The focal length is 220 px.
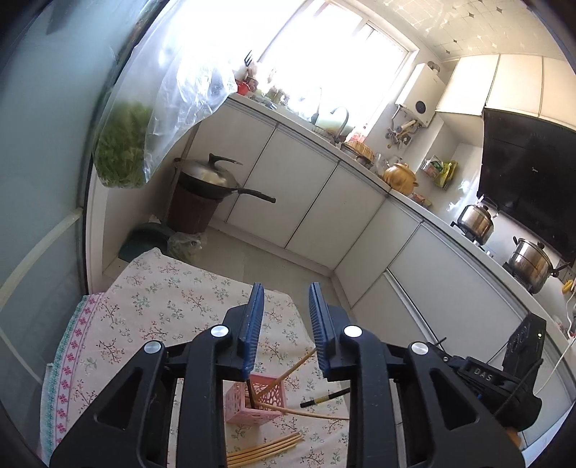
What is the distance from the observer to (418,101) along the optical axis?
1.349 metres

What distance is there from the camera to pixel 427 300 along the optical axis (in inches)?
30.38

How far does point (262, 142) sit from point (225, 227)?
0.551 metres

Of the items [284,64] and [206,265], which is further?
[284,64]

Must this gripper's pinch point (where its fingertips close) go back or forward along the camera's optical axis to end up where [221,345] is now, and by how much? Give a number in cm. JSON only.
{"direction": "back", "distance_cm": 5.9}

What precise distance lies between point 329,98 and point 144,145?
1771 mm

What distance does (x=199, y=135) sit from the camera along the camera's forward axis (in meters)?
1.023

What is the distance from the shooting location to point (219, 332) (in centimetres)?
7.5

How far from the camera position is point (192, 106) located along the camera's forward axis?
224mm

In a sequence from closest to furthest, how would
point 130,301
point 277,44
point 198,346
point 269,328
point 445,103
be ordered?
point 198,346 → point 130,301 → point 269,328 → point 445,103 → point 277,44

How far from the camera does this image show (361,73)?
146.5 cm

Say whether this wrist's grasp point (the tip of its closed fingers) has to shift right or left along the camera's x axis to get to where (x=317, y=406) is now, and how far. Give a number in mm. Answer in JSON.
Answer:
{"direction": "right", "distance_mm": 67}

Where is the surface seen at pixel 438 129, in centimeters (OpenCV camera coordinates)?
(122.5, -86.6, 134.8)

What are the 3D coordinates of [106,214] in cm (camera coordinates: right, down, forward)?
(-55.8, -6.4, 51.3)

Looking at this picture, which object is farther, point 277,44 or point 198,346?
point 277,44

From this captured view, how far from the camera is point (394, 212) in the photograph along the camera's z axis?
1.184 metres

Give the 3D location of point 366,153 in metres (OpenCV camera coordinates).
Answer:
(0.516, -0.536, 1.331)

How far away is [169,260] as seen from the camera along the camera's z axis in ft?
1.794

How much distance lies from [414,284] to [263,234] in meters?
0.899

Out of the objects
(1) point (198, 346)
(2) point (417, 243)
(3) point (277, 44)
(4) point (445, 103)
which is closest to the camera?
(1) point (198, 346)

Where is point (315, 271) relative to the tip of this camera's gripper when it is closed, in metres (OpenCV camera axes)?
(0.197, 0.218, 1.409)

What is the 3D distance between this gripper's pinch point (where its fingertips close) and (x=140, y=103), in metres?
0.241

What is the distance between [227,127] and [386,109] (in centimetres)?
134.2

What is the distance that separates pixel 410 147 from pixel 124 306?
211.6cm

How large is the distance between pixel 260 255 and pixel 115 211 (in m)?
0.919

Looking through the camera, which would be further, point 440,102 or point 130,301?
point 440,102

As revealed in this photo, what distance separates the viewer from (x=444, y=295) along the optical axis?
2.303 ft
